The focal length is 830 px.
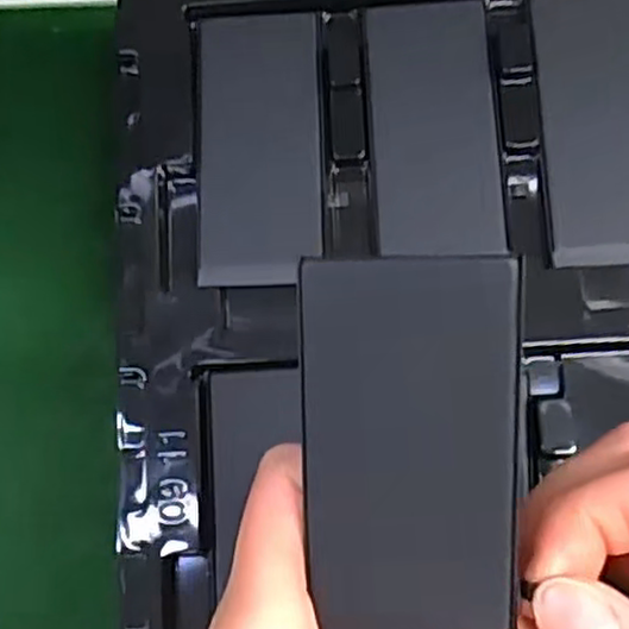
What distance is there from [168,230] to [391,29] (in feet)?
0.352

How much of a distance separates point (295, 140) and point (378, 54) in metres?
0.043

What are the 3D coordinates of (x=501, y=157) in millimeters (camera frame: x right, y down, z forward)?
(64, -54, 288)

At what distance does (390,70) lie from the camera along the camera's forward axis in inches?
11.62

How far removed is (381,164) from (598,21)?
0.091m

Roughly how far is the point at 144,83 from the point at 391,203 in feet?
0.319

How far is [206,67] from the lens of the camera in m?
0.297

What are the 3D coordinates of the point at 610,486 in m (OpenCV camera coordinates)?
(0.062, 0.036, 0.178)

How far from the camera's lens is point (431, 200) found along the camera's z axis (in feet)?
0.939

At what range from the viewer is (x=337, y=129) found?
291 mm

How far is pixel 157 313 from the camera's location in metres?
0.276

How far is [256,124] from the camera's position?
0.292 m

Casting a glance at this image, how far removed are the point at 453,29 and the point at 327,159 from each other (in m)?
0.065

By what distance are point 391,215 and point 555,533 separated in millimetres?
136

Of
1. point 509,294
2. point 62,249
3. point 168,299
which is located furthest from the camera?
point 62,249

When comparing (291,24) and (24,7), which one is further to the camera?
(24,7)

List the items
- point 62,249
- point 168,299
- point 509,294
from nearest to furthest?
point 509,294, point 168,299, point 62,249

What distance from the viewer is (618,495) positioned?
0.176 metres

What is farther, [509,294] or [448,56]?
[448,56]

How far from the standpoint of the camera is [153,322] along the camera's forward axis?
0.274 metres

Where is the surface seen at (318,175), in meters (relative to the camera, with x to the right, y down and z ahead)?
(0.001, -0.048, 0.289)

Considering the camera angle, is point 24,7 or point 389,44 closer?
point 389,44

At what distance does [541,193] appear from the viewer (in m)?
0.287
